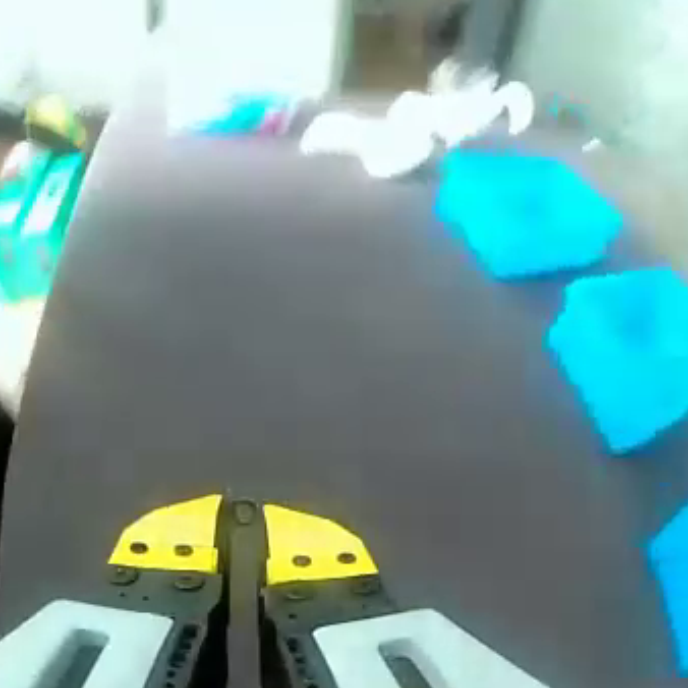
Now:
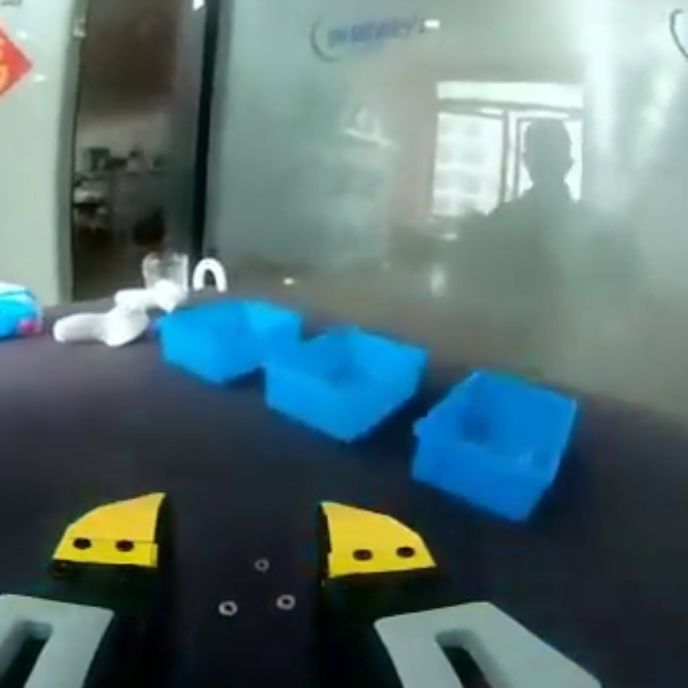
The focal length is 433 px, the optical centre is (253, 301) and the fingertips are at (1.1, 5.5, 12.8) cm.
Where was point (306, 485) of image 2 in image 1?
[548, 483]
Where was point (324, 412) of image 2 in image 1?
[601, 385]
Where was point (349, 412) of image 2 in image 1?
[626, 399]
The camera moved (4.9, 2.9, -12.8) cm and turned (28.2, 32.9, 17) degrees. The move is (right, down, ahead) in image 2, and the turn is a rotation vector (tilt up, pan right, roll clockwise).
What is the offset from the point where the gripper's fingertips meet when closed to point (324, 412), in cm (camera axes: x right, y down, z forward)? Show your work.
Match in image 1: (601, 385)
Lens distortion: too large to triangulate
Depth: about 38.8 cm
Right of the camera: about 6.6 cm
Down from the camera: about 10.2 cm
Offset = (right, down, depth) - fingertips = (6.6, 10.2, 38.8) - (1.1, 5.5, 12.8) = (5.5, 4.7, 26.0) cm
Would closing now pinch that exact spot? no
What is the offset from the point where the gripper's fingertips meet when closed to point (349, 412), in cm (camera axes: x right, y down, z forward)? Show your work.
Match in image 1: (626, 399)
Lens distortion: too large to triangulate
Depth: about 36.9 cm
Right of the camera: about 8.5 cm
Down from the camera: about 9.8 cm
Offset = (right, down, depth) - fingertips = (8.5, 9.8, 36.9) - (1.1, 5.5, 12.8) = (7.4, 4.3, 24.1) cm
Would closing now pinch that exact spot? no
